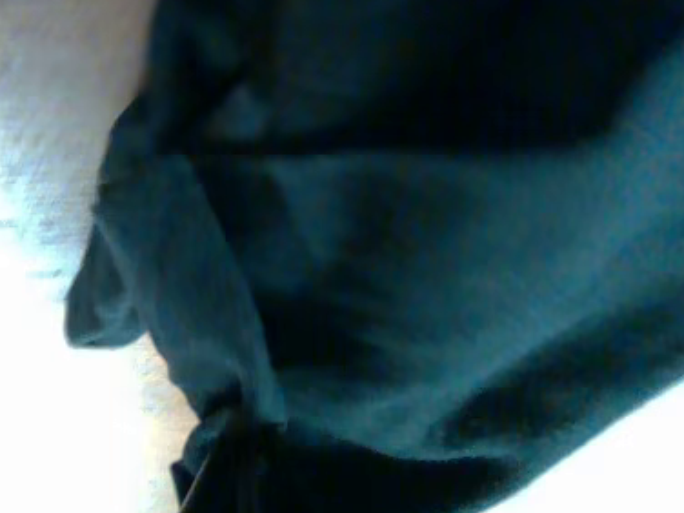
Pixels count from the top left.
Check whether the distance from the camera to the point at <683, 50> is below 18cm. Yes.
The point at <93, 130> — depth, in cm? About 12.7cm.
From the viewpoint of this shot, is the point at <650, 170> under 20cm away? Yes.
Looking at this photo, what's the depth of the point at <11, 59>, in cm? About 11.4cm.
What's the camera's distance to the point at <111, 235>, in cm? About 14.2cm.
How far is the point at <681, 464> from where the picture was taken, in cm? About 26.1cm.
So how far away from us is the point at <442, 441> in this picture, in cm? About 21.3cm.
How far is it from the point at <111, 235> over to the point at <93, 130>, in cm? About 2.8cm.
